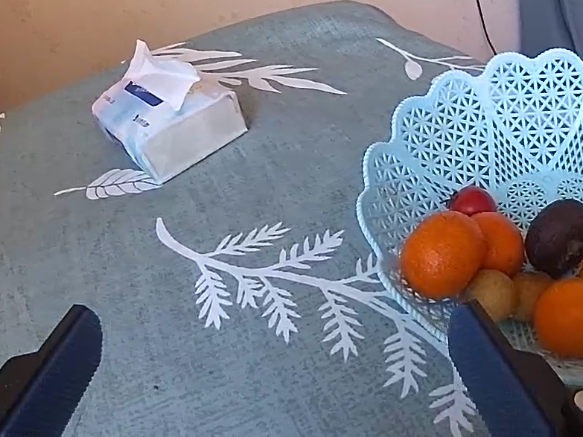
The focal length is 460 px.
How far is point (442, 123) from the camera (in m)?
0.270
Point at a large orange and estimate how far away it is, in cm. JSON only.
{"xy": [442, 254], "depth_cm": 17.7}
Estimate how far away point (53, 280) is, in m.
0.292
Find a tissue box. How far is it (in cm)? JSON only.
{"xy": [165, 140], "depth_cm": 34.3}
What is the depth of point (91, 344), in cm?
10.3
